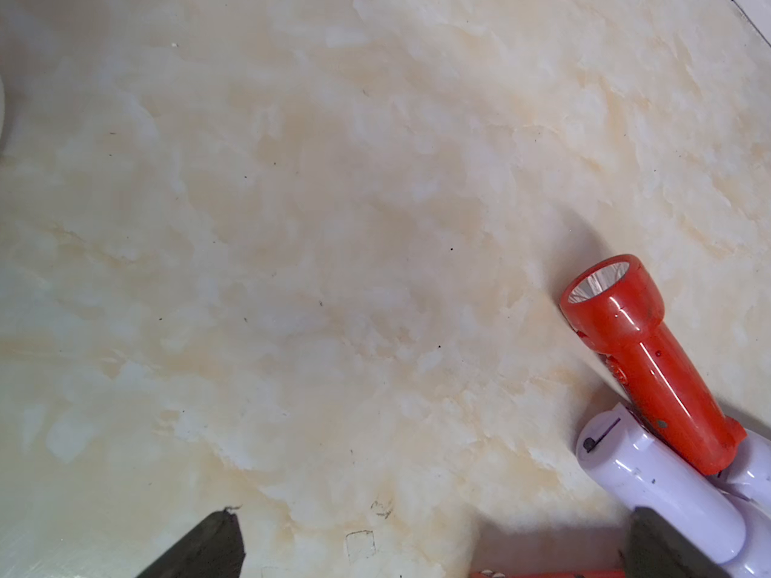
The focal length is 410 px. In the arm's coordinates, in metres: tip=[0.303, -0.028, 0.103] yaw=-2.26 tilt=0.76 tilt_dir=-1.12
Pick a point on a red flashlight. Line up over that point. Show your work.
Red flashlight: at (613, 304)
Going straight down, the gripper lands at: (349, 473)
Error right in the picture ≈ 0.119 m
Error up in the picture ≈ 0.071 m
Picture right, in the arm's axes = (cos(yaw), sin(yaw)) = (cos(-2.26), sin(-2.26)) = (-0.636, -0.772)
Picture up, in the arm's axes = (-sin(yaw), cos(yaw)) = (0.772, -0.636)
Move = error right · picture right + error up · picture up = 0.119 · (-0.636, -0.772) + 0.071 · (0.772, -0.636) = (-0.021, -0.137) m
Goal = tip + move = (0.303, -0.028) + (-0.021, -0.137) = (0.282, -0.165) m
Distance to move = √((-0.021)² + (-0.137)²) = 0.139 m
Lined up to begin with (within 0.02 m)? 0.139 ≥ 0.02, so no
